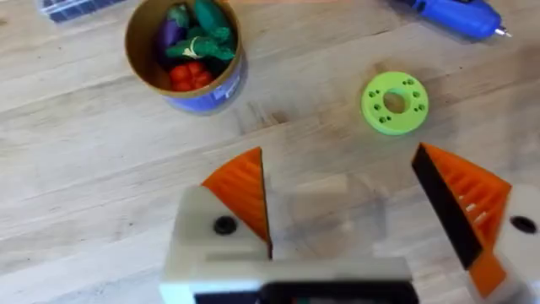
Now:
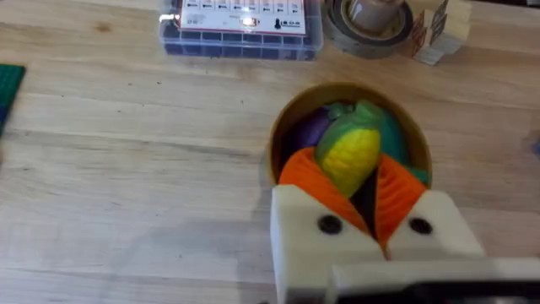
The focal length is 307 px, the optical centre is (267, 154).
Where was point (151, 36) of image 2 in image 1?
[38, 14]
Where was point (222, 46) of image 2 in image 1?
[90, 0]
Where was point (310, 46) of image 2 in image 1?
out of view
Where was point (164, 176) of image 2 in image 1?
[90, 111]
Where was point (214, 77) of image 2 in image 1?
[99, 27]
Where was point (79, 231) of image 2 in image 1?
[50, 164]
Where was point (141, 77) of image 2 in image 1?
[45, 49]
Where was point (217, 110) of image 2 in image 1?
[110, 51]
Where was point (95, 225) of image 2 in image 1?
[58, 156]
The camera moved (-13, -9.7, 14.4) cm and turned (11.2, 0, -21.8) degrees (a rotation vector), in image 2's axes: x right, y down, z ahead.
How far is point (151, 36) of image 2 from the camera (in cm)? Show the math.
In image 1: (38, 14)
Lens distortion: small
Corrected for the turn = (38, 14) rotated by (-11.2, 0, 21.8) degrees = (110, 14)
Disparity in x = 110 - 151 = -41 px
Pixels from centre = 110 - 267 = -157 px
Depth = (focal length * move right - pixels from centre * move ahead) / disparity = (307 * (-13) - (-157) * 14.4) / (-41) = (-3991 - (-2260.8)) / (-41) = -1730.2 / (-41) = 42.2 cm
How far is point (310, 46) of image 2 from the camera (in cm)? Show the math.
In image 1: out of view, so can't triangulate
Estimated depth ≈ 41.0 cm
